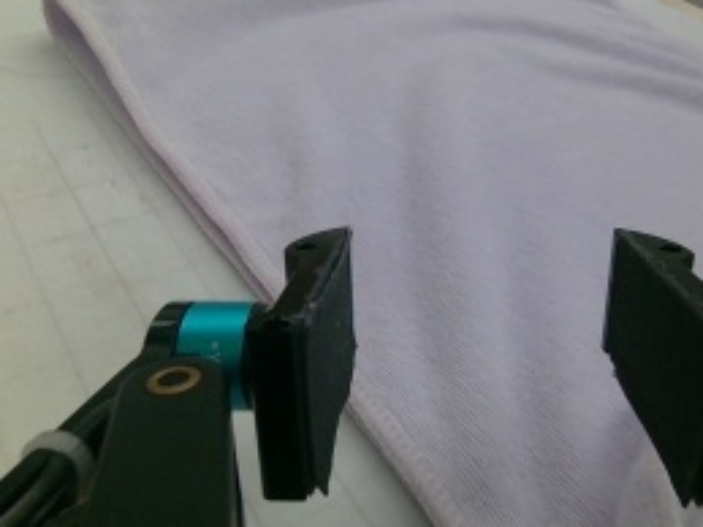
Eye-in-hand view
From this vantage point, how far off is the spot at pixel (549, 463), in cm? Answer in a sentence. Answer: Along the camera's viewing axis, the spot at pixel (549, 463) is 15.1 cm out.
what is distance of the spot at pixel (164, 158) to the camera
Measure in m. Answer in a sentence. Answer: The range from the camera to the spot at pixel (164, 158) is 0.231 m.
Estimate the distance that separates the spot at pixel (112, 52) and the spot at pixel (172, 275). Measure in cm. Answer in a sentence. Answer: In the real scene, the spot at pixel (112, 52) and the spot at pixel (172, 275) are separated by 14.1 cm, point to point.
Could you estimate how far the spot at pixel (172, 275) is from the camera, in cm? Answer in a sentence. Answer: The spot at pixel (172, 275) appears at a camera distance of 19.0 cm.
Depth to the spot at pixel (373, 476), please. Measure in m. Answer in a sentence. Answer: Measured from the camera, the spot at pixel (373, 476) is 0.146 m away.
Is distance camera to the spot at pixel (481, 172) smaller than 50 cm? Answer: yes
